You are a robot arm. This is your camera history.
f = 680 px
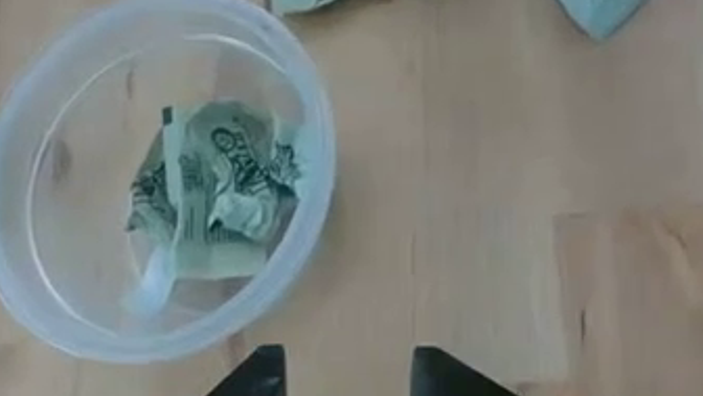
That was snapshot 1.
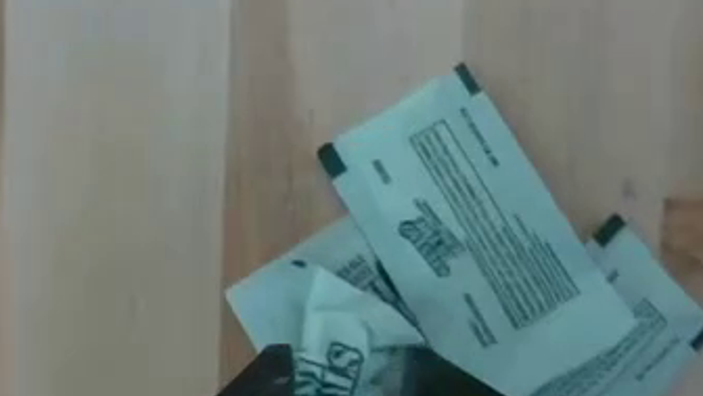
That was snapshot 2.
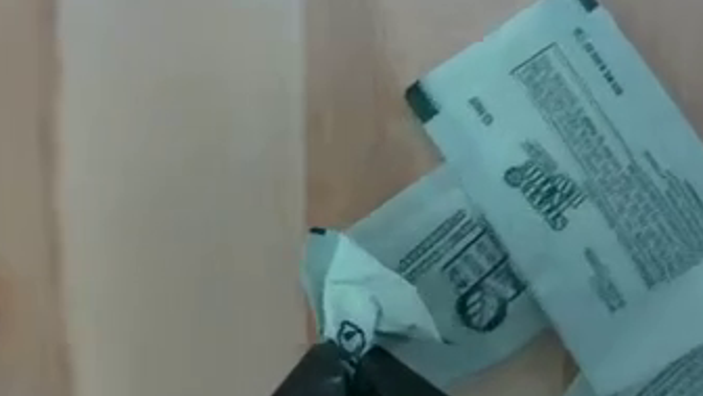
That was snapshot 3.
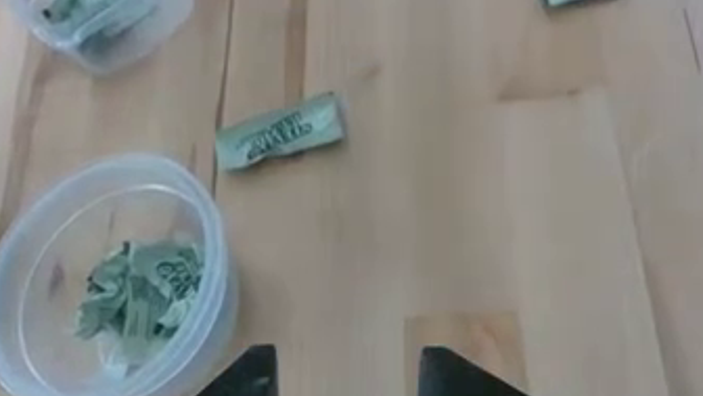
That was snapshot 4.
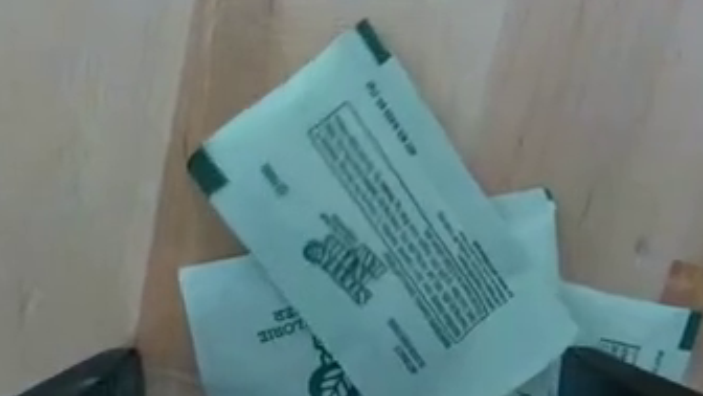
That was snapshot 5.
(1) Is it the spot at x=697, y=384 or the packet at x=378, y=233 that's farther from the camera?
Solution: spot at x=697, y=384
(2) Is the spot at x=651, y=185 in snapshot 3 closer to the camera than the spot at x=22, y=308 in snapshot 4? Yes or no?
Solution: yes
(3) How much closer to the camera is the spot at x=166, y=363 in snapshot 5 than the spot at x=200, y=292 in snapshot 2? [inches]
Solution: 1.1
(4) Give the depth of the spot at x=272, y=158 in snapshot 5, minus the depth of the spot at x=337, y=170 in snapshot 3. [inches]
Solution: -0.8
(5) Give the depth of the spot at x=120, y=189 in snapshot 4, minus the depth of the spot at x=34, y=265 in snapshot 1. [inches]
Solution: 3.6
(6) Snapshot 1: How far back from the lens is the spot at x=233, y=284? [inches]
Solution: 8.5
